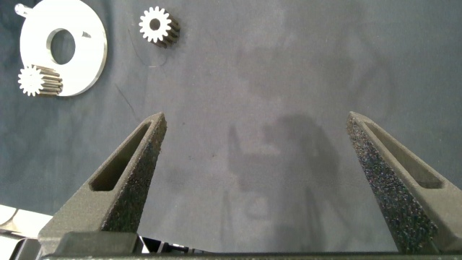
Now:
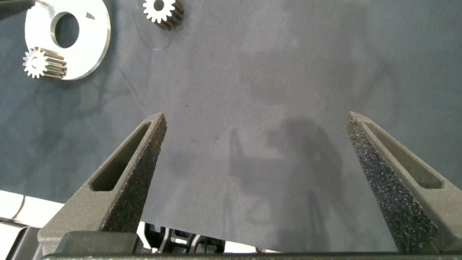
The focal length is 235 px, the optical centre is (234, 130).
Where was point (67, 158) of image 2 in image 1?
[64, 173]
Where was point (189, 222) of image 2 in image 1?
[187, 237]
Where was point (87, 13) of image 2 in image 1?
[84, 32]
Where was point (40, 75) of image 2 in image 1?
[36, 93]
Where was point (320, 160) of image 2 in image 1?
[314, 178]
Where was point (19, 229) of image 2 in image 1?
[16, 241]
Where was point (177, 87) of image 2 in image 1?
[174, 105]
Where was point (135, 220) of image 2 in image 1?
on the gripper
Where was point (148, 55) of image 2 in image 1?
[144, 72]
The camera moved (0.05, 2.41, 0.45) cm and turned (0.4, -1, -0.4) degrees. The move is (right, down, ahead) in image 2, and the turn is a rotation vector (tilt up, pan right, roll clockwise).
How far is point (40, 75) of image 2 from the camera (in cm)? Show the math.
Match in image 1: (36, 93)
Lens distortion: small
With the camera's turn undone = (36, 93) rotated by (-0.4, 1, 0.4) degrees = (43, 94)
Parallax in y = 94 - 75 = 19 px
Pixels from centre = 94 - 130 = -36 px
Depth = (focal length * move down - pixels from centre * move ahead) / parallax = (235 * 2.41 - (-36) * 0.45) / 19 = (566.35 - (-16.2)) / 19 = 582.55 / 19 = 30.7 cm
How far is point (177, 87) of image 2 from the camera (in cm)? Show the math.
Match in image 1: (174, 105)
Lens distortion: small
With the camera's turn undone = (174, 105) rotated by (-0.4, 1, 0.4) degrees = (179, 106)
Parallax in y = 106 - 87 = 19 px
Pixels from centre = 106 - 130 = -24 px
Depth = (focal length * move down - pixels from centre * move ahead) / parallax = (235 * 2.41 - (-24) * 0.45) / 19 = (566.35 - (-10.8)) / 19 = 577.15 / 19 = 30.4 cm
